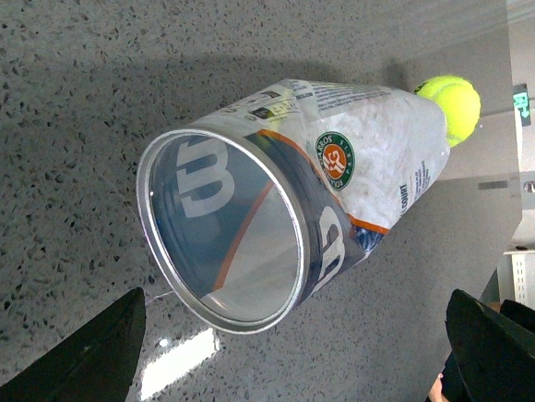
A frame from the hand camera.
Judging by the wrist camera, the tool tip reaches alignment with the yellow ball at (x=453, y=92) by moving up.
The off-center distance of the yellow ball at (x=453, y=92) from the gripper centerline is 16.2 cm right.
The approach depth from the fingertips to the yellow ball at (x=453, y=92) is about 25.7 cm.
